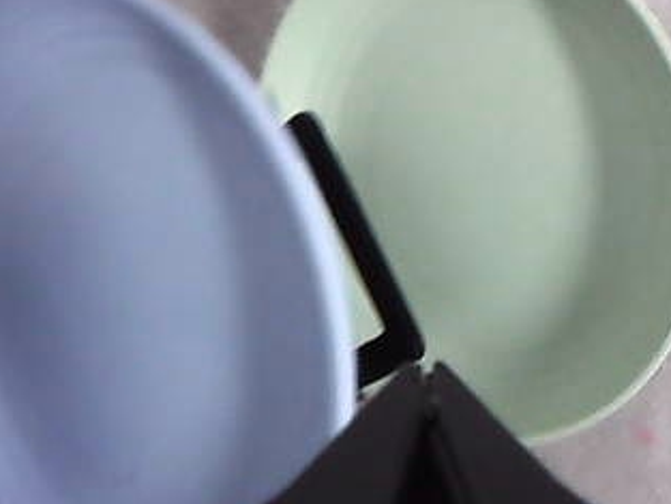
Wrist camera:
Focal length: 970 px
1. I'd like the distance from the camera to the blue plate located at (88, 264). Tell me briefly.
Along the camera's viewing axis, the blue plate located at (88, 264) is 30.9 centimeters out.
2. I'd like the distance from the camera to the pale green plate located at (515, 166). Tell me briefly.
Along the camera's viewing axis, the pale green plate located at (515, 166) is 36.7 centimeters out.
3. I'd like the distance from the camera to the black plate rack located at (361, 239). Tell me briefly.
Along the camera's viewing axis, the black plate rack located at (361, 239) is 38.2 centimeters out.
